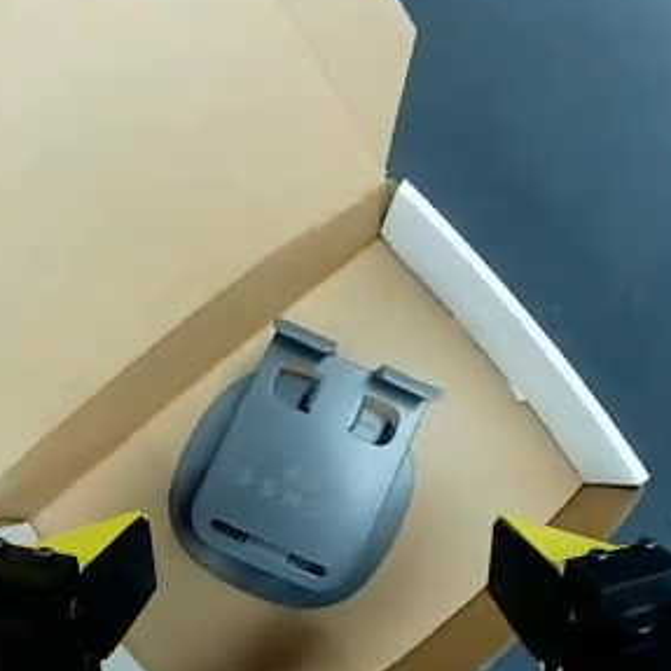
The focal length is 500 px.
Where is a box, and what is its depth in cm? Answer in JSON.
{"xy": [10, 351], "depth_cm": 12.1}
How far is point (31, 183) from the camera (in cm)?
11.2
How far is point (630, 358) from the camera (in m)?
0.193
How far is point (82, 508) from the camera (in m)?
0.166
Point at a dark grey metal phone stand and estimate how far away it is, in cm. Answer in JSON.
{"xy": [291, 487], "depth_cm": 15.4}
